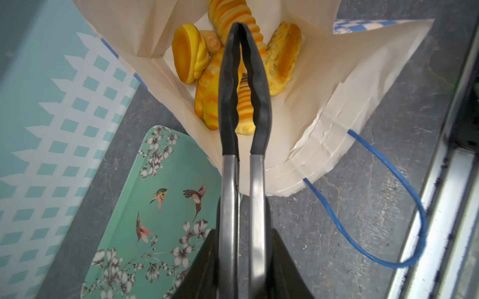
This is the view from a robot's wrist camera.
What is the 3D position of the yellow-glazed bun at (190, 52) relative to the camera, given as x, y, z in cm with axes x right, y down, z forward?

(-7.8, -12.9, 25.0)

